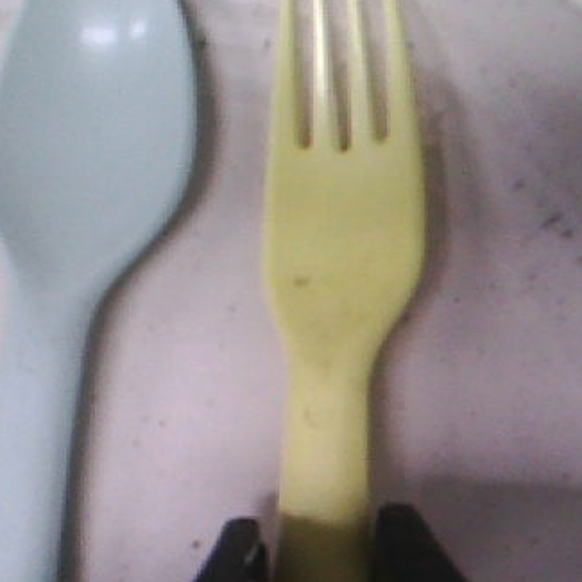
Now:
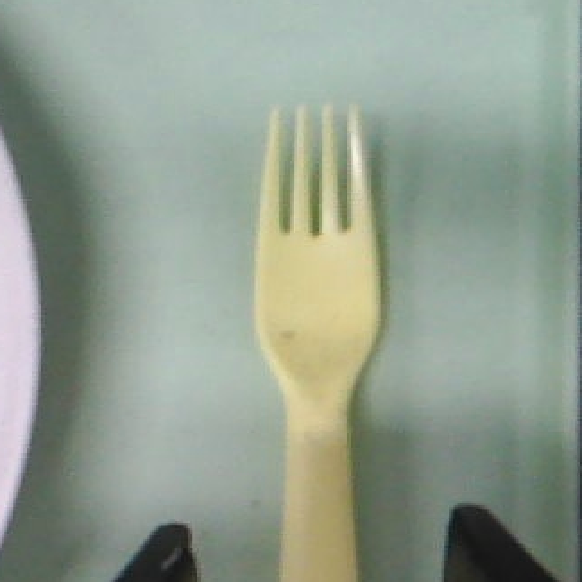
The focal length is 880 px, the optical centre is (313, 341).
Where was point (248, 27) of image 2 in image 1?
out of view
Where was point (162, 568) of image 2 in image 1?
on the gripper
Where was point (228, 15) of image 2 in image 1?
out of view
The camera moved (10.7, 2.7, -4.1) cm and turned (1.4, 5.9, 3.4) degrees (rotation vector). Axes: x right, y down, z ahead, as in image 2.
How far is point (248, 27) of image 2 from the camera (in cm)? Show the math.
Same point in image 1: out of view, so can't triangulate
Depth by eye ≈ 19.1 cm
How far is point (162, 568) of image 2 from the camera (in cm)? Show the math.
Same point in image 1: it moves with the camera, so can't triangulate
Depth by eye ≈ 9.8 cm
